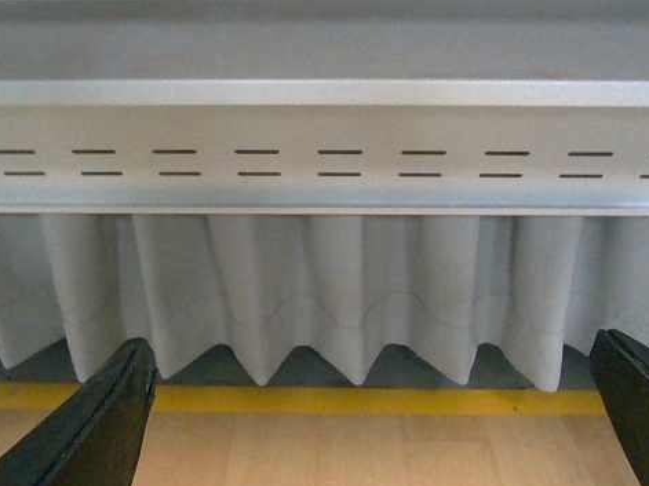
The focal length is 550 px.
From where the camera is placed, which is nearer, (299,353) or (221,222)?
(221,222)

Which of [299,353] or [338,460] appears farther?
[299,353]

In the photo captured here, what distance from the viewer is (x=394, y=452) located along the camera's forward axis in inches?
29.21

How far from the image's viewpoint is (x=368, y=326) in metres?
0.79

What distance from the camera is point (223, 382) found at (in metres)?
0.81

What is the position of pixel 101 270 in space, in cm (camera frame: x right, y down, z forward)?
(-30.6, 3.8, 74.0)

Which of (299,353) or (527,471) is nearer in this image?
(527,471)

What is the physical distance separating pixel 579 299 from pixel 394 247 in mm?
265

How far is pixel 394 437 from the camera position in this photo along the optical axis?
2.478 ft

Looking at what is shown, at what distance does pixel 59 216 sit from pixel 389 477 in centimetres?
53.7

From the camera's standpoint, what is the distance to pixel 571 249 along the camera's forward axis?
27.91 inches

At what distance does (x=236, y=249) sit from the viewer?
0.72 metres

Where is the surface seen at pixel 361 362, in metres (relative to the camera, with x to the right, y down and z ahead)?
(0.050, 0.162, 0.750)

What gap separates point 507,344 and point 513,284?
0.277ft

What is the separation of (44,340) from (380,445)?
493mm

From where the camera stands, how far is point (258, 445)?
2.436 ft

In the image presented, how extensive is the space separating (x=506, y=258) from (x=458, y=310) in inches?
4.00

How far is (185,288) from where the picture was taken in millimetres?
761

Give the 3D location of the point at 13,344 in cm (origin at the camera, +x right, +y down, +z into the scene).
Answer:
(-42.6, 14.0, 73.4)

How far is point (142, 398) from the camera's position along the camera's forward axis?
9.4 centimetres

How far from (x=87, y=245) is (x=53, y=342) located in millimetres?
166
